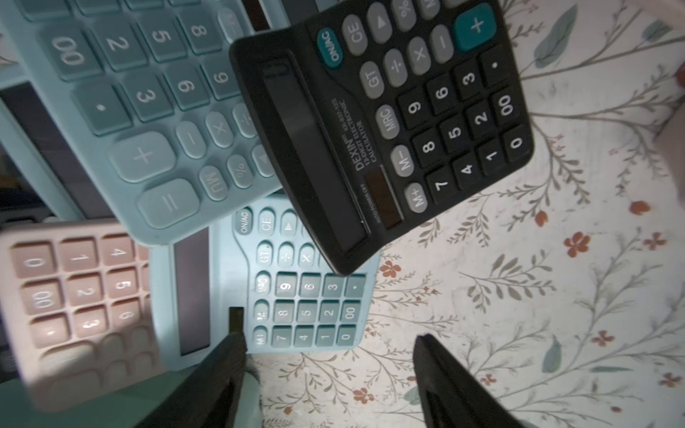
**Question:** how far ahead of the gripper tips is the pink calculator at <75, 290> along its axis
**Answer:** 41 mm

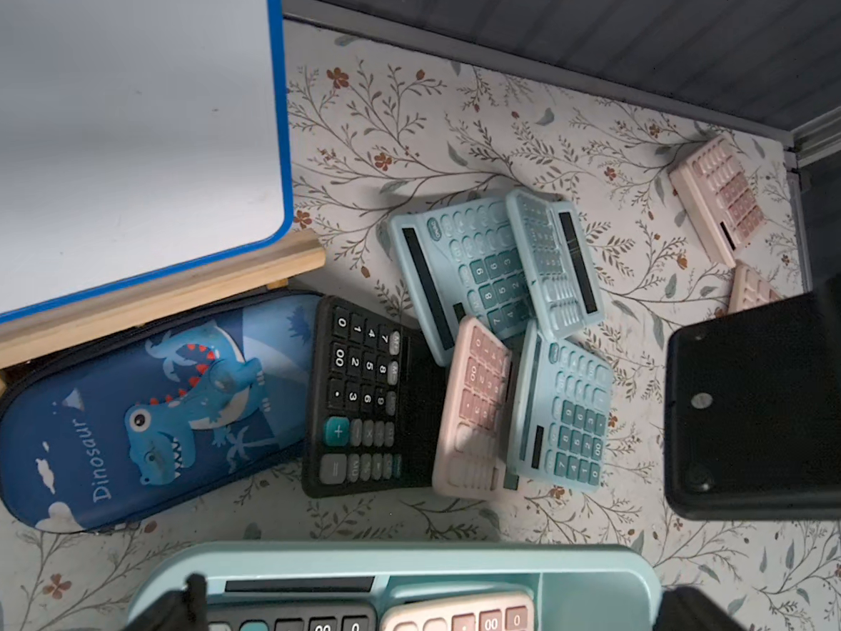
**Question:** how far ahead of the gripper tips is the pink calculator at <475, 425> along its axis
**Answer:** 229 mm

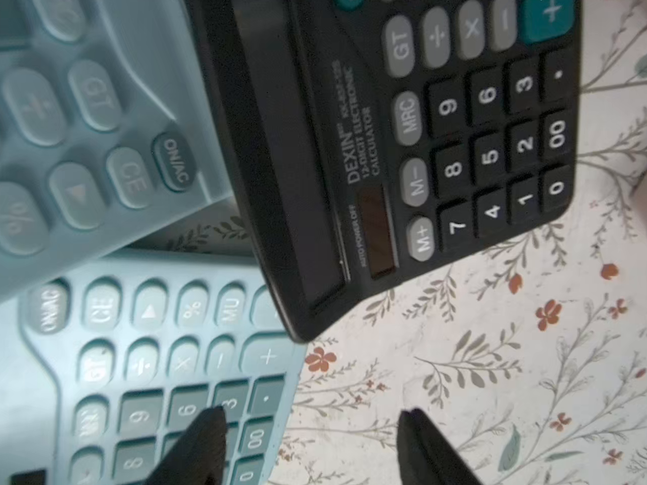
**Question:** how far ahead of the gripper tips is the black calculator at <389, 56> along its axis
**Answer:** 58 mm

